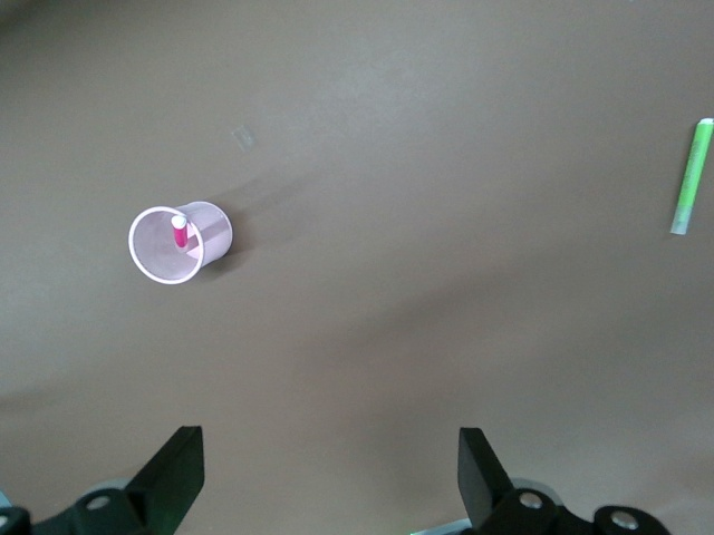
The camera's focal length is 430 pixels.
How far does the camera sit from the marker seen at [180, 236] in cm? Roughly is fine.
Approximately 54cm.

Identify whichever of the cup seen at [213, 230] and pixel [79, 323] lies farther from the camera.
Pixel [79, 323].

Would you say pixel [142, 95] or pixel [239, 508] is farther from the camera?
Pixel [239, 508].

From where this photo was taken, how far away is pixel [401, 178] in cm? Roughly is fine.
Approximately 53cm.

